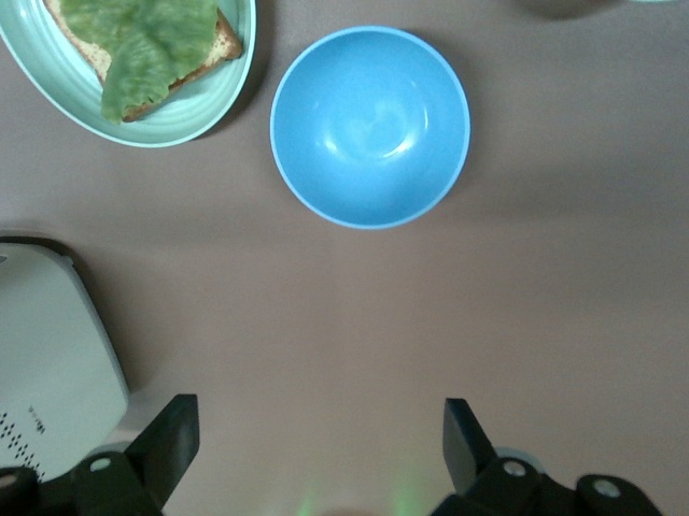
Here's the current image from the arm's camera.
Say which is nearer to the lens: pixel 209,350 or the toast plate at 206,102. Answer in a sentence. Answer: That would be the toast plate at 206,102.
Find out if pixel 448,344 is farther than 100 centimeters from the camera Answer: No.
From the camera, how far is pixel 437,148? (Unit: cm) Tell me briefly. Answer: Somewhere near 30.1 centimeters.
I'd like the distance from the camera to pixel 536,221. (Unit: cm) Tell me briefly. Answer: 35.1 centimeters.
